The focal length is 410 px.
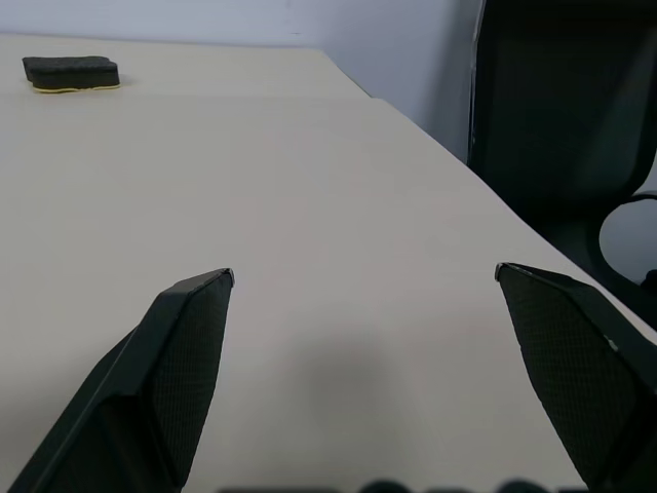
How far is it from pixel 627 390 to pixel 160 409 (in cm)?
7.2

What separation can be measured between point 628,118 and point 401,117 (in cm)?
62.6

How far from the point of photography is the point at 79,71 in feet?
1.334

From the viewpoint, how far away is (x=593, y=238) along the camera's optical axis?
33.06 inches

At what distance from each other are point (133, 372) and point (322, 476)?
0.271 feet

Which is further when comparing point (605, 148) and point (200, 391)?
point (605, 148)

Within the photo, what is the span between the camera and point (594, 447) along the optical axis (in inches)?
2.71

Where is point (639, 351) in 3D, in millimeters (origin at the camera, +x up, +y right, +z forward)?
(-17, 50, 63)

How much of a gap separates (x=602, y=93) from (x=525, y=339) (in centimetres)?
90.9

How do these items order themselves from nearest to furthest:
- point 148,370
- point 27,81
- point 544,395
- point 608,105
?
point 148,370 → point 544,395 → point 27,81 → point 608,105

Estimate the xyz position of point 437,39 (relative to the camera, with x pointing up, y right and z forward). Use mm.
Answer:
(422, 234, 819)

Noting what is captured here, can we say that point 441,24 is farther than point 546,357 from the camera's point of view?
Yes

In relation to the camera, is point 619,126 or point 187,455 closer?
point 187,455

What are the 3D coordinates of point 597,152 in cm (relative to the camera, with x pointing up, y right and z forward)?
(19.1, 56.0, 81.5)

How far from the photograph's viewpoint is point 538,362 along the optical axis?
0.086 m

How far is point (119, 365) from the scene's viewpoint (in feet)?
0.204

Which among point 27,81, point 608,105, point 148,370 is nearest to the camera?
point 148,370

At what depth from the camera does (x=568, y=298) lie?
0.075m

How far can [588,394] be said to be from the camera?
7.0cm

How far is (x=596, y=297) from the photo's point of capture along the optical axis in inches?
2.93

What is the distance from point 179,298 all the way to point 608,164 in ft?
3.228

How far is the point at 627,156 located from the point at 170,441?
102.0 cm

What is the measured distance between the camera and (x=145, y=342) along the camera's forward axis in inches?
2.60
